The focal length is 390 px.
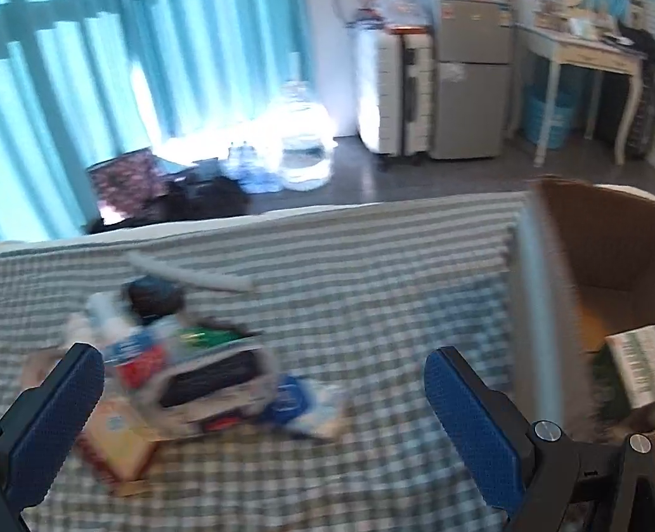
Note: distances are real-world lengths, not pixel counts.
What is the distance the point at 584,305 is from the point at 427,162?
5.014ft

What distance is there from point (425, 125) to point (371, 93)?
0.937 ft

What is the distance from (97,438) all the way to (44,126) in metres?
1.171

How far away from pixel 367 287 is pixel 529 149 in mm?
1945

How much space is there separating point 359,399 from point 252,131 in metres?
1.547

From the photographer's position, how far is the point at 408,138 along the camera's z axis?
1.699 metres

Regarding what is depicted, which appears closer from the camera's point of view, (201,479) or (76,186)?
(201,479)

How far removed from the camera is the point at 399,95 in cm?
155.2

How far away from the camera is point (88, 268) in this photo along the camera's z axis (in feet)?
1.550

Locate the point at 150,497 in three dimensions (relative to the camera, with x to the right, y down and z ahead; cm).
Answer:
(-14.8, 21.3, 28.1)

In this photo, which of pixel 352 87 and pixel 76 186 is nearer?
pixel 76 186

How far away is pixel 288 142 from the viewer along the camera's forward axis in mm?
1527

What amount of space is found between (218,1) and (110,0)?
54.4cm

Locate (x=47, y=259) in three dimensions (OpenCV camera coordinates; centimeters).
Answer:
(-40.9, -0.3, 47.0)

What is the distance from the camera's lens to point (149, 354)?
1.101ft

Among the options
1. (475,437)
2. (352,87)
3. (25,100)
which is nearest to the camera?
(475,437)

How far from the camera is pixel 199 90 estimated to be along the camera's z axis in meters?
1.849

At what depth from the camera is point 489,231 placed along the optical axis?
1.675 feet

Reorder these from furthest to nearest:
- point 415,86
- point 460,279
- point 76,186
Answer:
point 415,86
point 76,186
point 460,279

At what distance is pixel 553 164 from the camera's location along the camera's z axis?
1.800 meters

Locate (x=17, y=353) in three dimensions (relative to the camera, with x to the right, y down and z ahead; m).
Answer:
(-0.387, 0.123, 0.375)

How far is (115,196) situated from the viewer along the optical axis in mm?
1446

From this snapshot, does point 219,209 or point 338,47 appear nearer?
point 219,209
